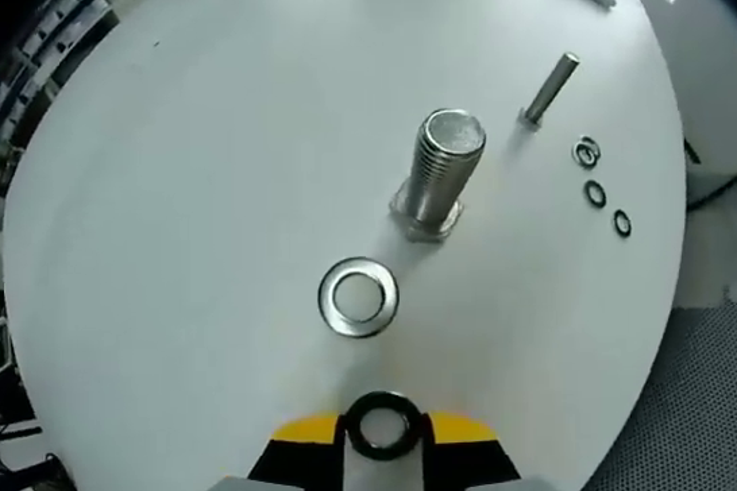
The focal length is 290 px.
(1) How wide is the washer located at (362, 266) where the fingers would close on it? Use mm.
Solution: 37 millimetres.
(2) How far back from the lens is the washer located at (362, 266)? Use mm.
Solution: 132 millimetres.
